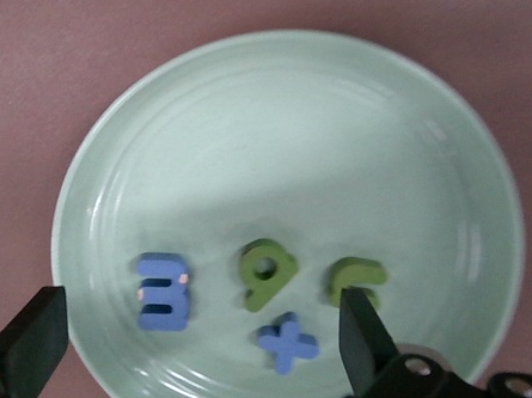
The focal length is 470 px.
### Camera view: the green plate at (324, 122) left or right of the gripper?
The side of the gripper that the green plate at (324, 122) is on is the right.

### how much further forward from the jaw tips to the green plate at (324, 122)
The approach-axis offset between the TCP and the green plate at (324, 122) is 49 mm.

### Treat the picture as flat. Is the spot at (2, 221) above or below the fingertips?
The spot at (2, 221) appears above the fingertips in the picture.

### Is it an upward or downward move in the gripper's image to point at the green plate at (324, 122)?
To face the green plate at (324, 122) head-on, the arm should shift in its camera frame up.

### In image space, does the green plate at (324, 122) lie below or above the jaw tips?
The green plate at (324, 122) appears above the jaw tips in the photo.

